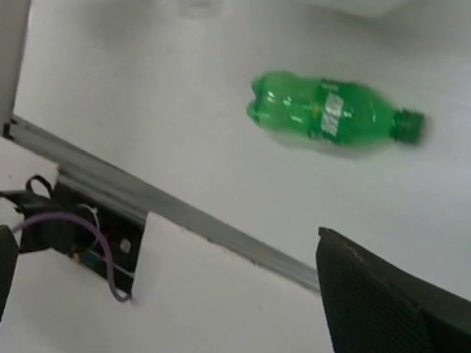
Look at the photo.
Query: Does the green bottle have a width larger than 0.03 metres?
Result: Yes.
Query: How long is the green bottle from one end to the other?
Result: I'd say 0.157 metres.
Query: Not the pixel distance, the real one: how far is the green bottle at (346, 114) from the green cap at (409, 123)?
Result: My estimate is 0.056 metres.
